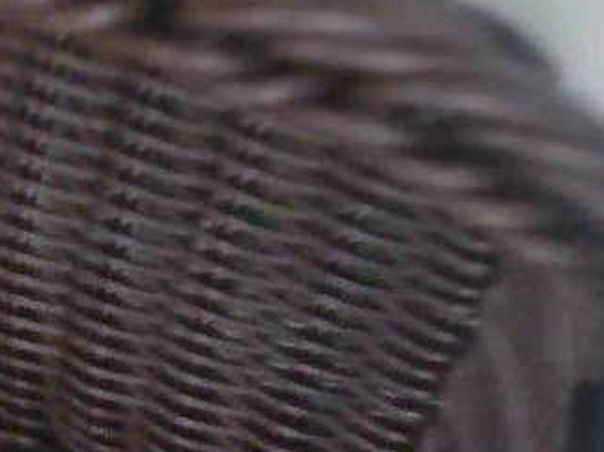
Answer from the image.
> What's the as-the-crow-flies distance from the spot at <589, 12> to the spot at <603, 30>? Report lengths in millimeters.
4 millimeters
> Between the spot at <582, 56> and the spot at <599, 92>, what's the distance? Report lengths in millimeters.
8 millimeters
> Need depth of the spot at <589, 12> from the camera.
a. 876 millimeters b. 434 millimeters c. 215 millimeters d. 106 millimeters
c. 215 millimeters
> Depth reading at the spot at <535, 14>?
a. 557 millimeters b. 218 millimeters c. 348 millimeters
b. 218 millimeters
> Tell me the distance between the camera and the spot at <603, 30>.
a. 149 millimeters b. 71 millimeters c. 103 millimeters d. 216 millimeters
d. 216 millimeters
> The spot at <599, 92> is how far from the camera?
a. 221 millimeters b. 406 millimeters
a. 221 millimeters
